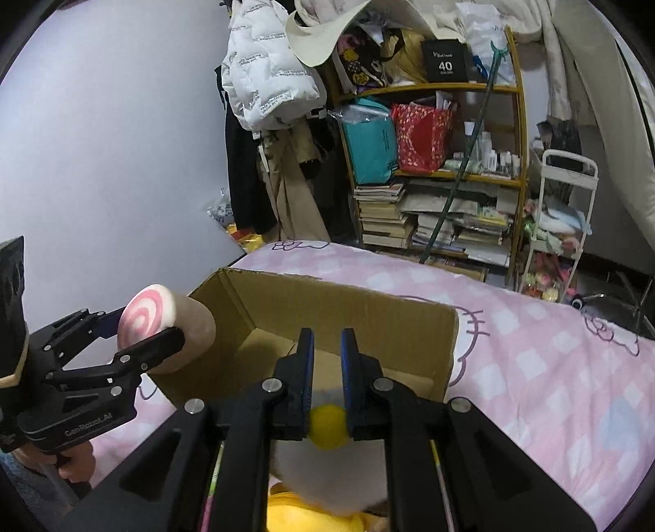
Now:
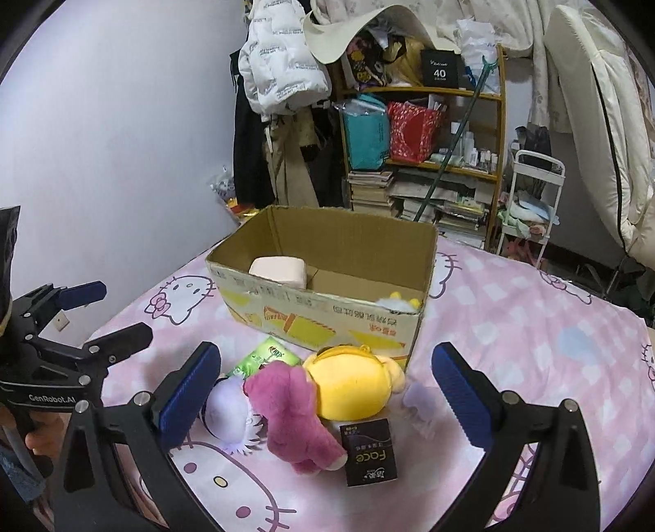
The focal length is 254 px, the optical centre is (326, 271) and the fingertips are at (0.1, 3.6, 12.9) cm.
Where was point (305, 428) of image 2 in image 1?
out of view
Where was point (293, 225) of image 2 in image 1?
[259, 295]
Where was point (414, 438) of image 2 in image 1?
out of view
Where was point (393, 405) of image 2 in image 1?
out of view
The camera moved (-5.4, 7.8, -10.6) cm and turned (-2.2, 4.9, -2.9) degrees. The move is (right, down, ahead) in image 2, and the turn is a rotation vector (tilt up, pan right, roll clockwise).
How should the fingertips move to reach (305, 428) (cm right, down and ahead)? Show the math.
Match in image 1: out of view, so can't triangulate
Depth ≈ 17.8 cm
Right of the camera ≈ -1.7 cm
Down from the camera ≈ 12.8 cm
Offset = (right, down, depth) - fingertips = (-1.7, 12.8, 17.8) - (0.1, 3.6, 12.9) = (-1.8, 9.2, 4.9) cm
Is that point where the fingertips would close? no
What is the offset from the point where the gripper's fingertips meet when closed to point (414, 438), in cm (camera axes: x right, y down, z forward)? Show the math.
Match in image 1: out of view, so can't triangulate
Depth ≈ 19.8 cm
Right of the camera ≈ 8.7 cm
Down from the camera ≈ 16.3 cm
Offset = (right, down, depth) - fingertips = (8.7, 16.3, 19.8) - (0.1, 3.6, 12.9) = (8.6, 12.7, 6.9) cm
Is that point where the fingertips would close? no
